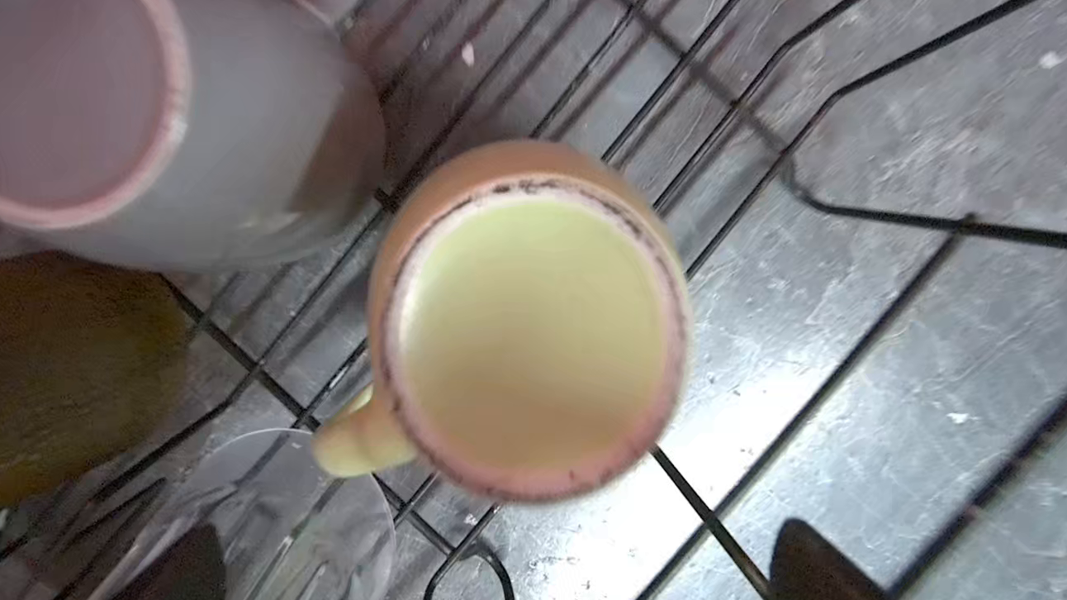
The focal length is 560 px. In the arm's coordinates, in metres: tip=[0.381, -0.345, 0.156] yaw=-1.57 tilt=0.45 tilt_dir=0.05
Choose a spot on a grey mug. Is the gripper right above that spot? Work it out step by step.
Grey mug: pixel (121, 88)
Where the gripper would land: (506, 360)
Offset right in the picture ~ -0.070 m
Offset up in the picture ~ 0.076 m
Picture right, in the arm's axes = (cos(yaw), sin(yaw)) = (cos(-1.57), sin(-1.57)) = (0.001, -1.000)
Picture up, in the arm's axes = (-sin(yaw), cos(yaw)) = (1.000, 0.001)
Move = offset right * picture right + offset up * picture up = -0.070 * (0.001, -1.000) + 0.076 * (1.000, 0.001) = (0.076, 0.070) m
New position = tip + move = (0.381, -0.345) + (0.076, 0.070) = (0.457, -0.275) m
Length of the move = sqrt(0.076**2 + 0.070**2) = 0.103 m
Lined up (within 0.02 m)? 0.103 >= 0.02, so no
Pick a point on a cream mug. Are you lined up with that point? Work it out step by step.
Cream mug: pixel (533, 330)
Where the gripper would land: (506, 360)
Offset right in the picture ~ 0.006 m
Offset up in the picture ~ 0.034 m
Picture right, in the arm's axes = (cos(yaw), sin(yaw)) = (cos(-1.57), sin(-1.57)) = (0.001, -1.000)
Picture up, in the arm's axes = (-sin(yaw), cos(yaw)) = (1.000, 0.001)
Move = offset right * picture right + offset up * picture up = 0.006 * (0.001, -1.000) + 0.034 * (1.000, 0.001) = (0.034, -0.006) m
New position = tip + move = (0.381, -0.345) + (0.034, -0.006) = (0.415, -0.351) m
Length of the move = sqrt(0.034**2 + (-0.006)**2) = 0.035 m
Lined up (within 0.02 m)? 0.035 >= 0.02, so no
